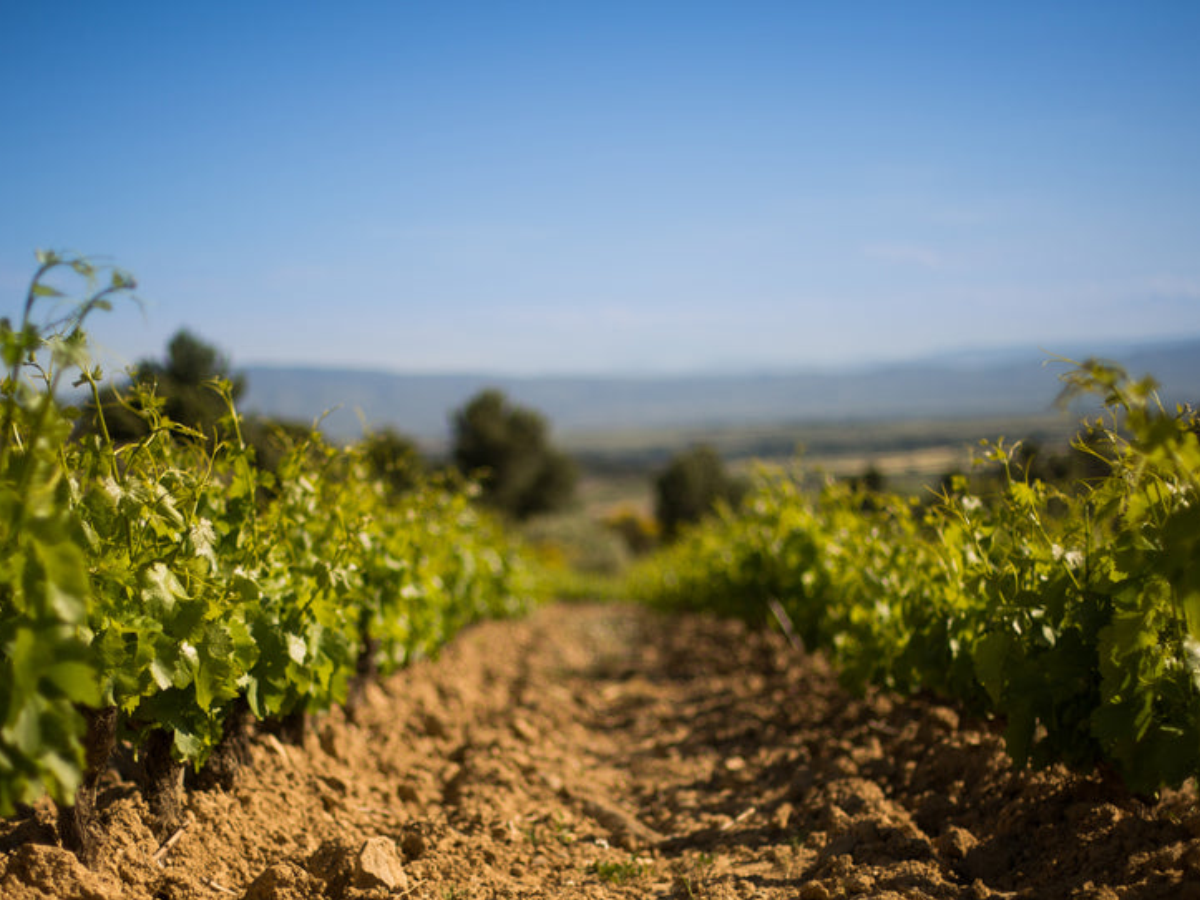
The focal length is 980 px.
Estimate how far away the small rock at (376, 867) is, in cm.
324.4
